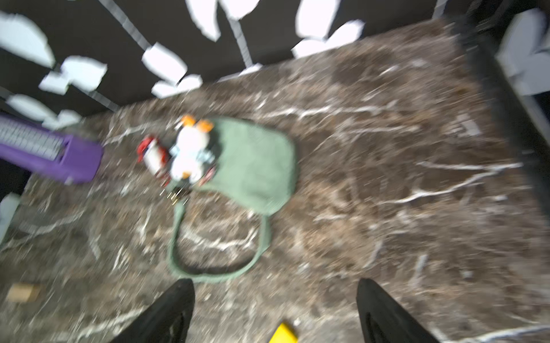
(1) From the camera's view, is my hand to the right of the strap at x=199, y=277?
Solution: Yes.
(2) Is the gripper located left or right of the bag at x=255, y=177 in the camera view?
Solution: Right.
(3) Does a 400 millimeters forward stroke of the gripper carry the fingertips past the strap at x=199, y=277?
Solution: Yes.
